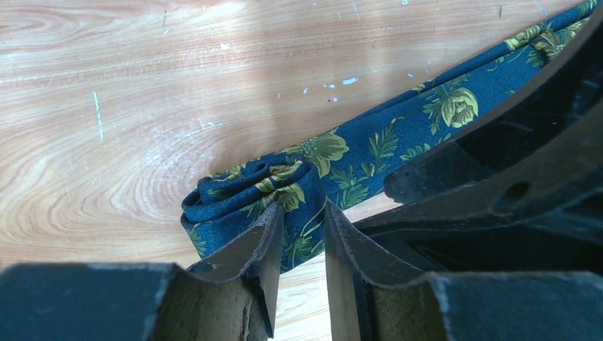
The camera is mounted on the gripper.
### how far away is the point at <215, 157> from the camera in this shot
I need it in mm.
168

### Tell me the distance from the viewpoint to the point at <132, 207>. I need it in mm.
164

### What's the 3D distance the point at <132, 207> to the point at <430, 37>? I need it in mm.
194

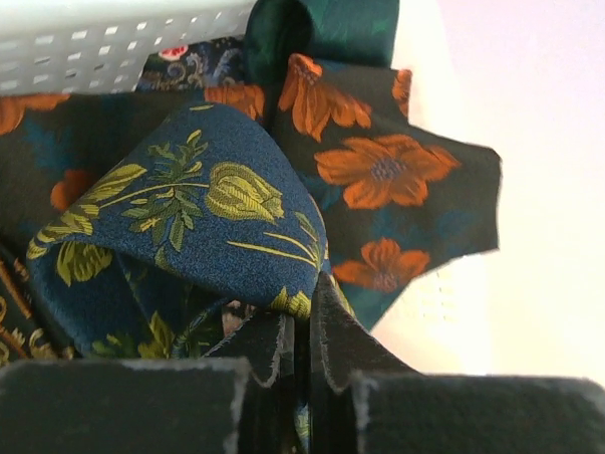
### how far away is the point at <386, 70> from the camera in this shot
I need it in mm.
172

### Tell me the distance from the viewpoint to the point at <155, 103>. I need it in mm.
158

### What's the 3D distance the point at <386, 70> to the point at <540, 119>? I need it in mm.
205

